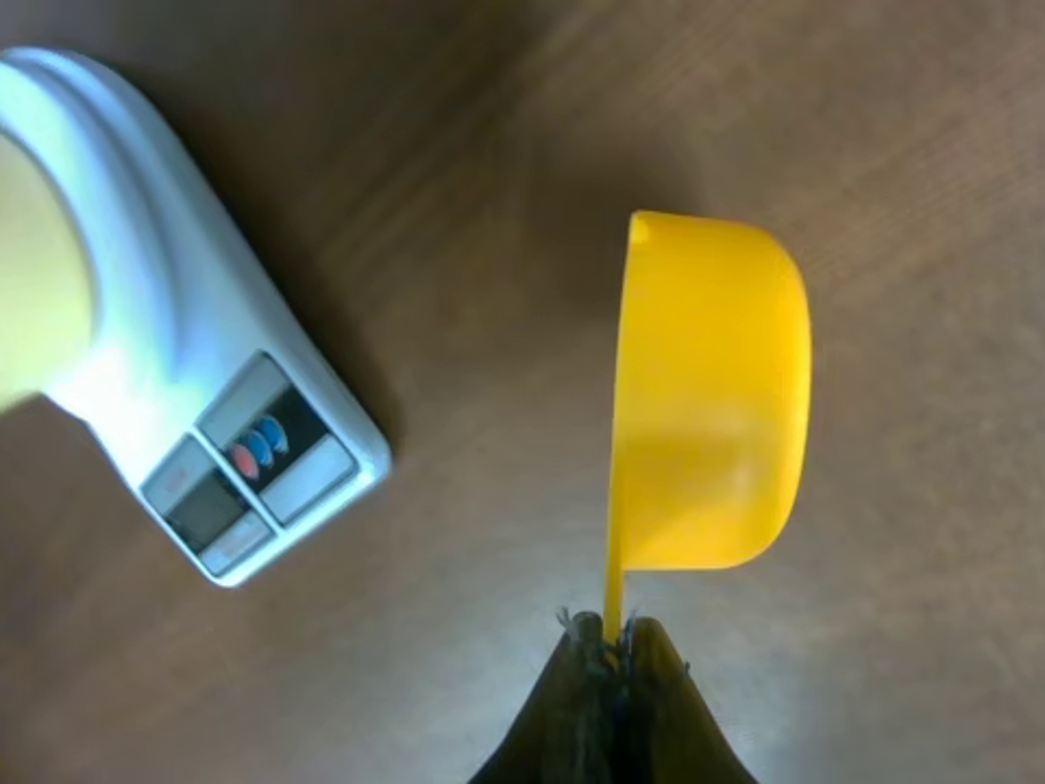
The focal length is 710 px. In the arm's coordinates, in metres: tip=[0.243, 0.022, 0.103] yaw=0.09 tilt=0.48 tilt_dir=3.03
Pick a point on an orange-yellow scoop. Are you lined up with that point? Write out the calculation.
Orange-yellow scoop: at (710, 410)
Where the gripper would land: (817, 397)
Error right in the picture ≈ 0.002 m
Error up in the picture ≈ 0.027 m
Picture right, in the arm's axes = (cos(yaw), sin(yaw)) = (cos(0.09), sin(0.09)) = (0.996, 0.090)
Picture up, in the arm's axes = (-sin(yaw), cos(yaw)) = (-0.090, 0.996)
Move = error right × picture right + error up × picture up = 0.002 × (0.996, 0.090) + 0.027 × (-0.090, 0.996) = (0.000, 0.027) m
New position = tip + move = (0.243, 0.022) + (0.000, 0.027) = (0.243, 0.049) m
Length of the move = √(0.000² + 0.027²) = 0.027 m
Lined up (within 0.02 m)? 0.027 ≥ 0.02, so no
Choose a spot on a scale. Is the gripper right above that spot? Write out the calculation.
Scale: at (236, 434)
Where the gripper would land: (817, 397)
Error right in the picture ≈ -0.222 m
Error up in the picture ≈ -0.047 m
Picture right, in the arm's axes = (cos(yaw), sin(yaw)) = (cos(0.09), sin(0.09)) = (0.996, 0.090)
Picture up, in the arm's axes = (-sin(yaw), cos(yaw)) = (-0.090, 0.996)
Move = error right × picture right + error up × picture up = -0.222 × (0.996, 0.090) + (-0.047) × (-0.090, 0.996) = (-0.217, -0.067) m
New position = tip + move = (0.243, 0.022) + (-0.217, -0.067) = (0.026, -0.045) m
Length of the move = √((-0.217)² + (-0.067)²) = 0.227 m
Lined up (within 0.02 m)? 0.227 ≥ 0.02, so no
